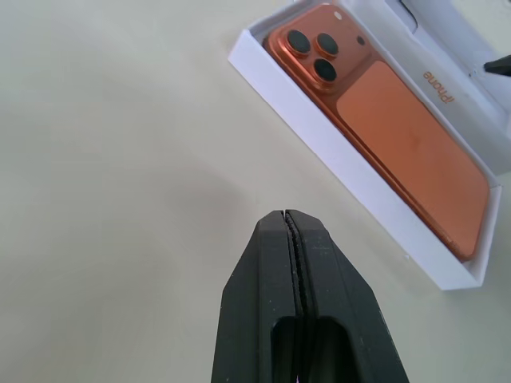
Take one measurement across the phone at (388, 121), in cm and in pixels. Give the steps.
Real span ≈ 15.5 cm
Endpoints: (295, 19), (481, 224)
Apparent span = √((481 - 295)² + (224 - 19)²) = 277 px
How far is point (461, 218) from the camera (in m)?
0.171
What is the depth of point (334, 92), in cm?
15.8
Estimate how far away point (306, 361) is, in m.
0.063
